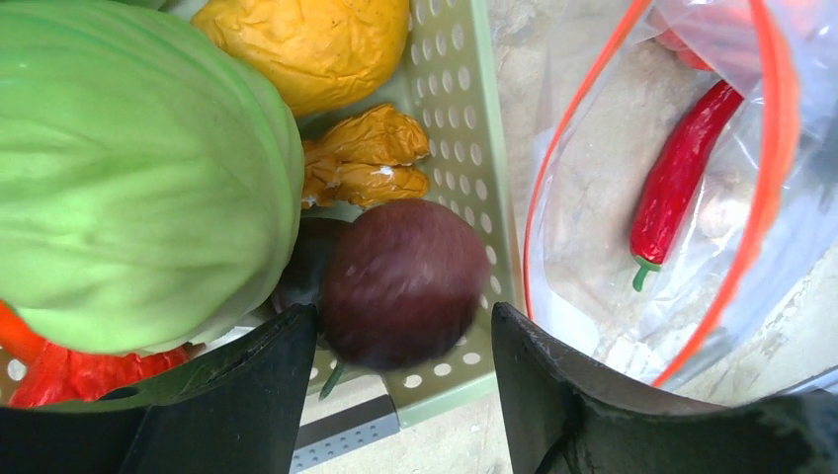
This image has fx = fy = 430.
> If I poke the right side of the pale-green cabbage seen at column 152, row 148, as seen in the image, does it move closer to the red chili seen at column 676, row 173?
no
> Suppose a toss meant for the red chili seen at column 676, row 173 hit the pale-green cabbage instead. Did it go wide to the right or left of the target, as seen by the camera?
left
